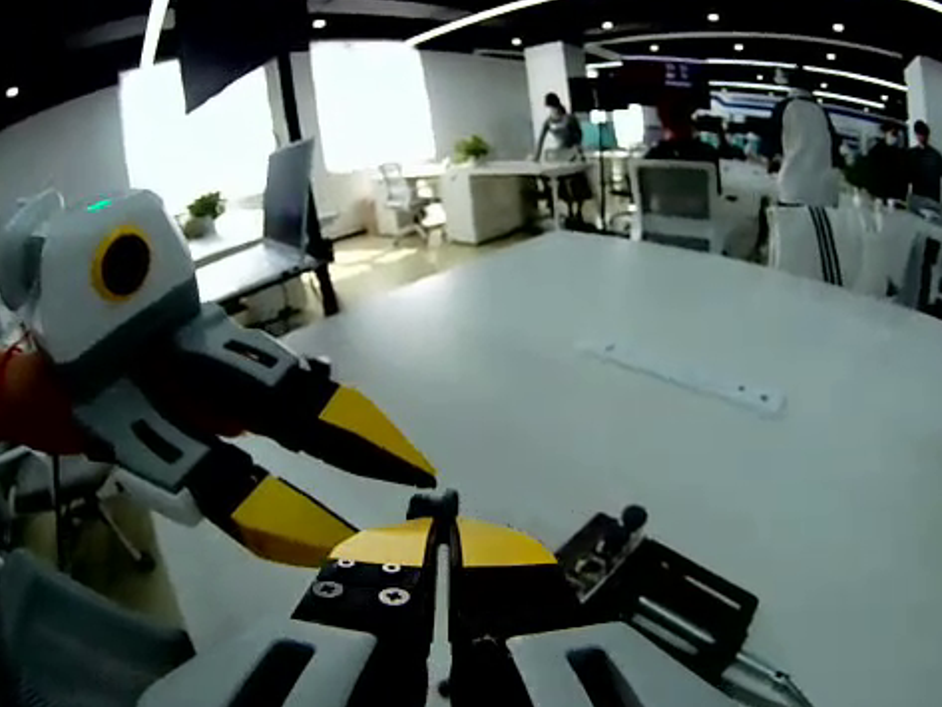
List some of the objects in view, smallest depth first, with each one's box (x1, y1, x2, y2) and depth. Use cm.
1. white plastic strip: [580, 343, 785, 416], 41.5 cm
2. computer monitor: [263, 139, 315, 251], 88.4 cm
3. gray mesh office chair: [631, 159, 723, 255], 181.1 cm
4. green potted plant: [181, 191, 225, 239], 271.0 cm
5. white desk: [440, 159, 589, 245], 410.1 cm
6. green potted plant: [454, 133, 490, 163], 442.6 cm
7. gray mesh office chair: [378, 163, 432, 245], 448.3 cm

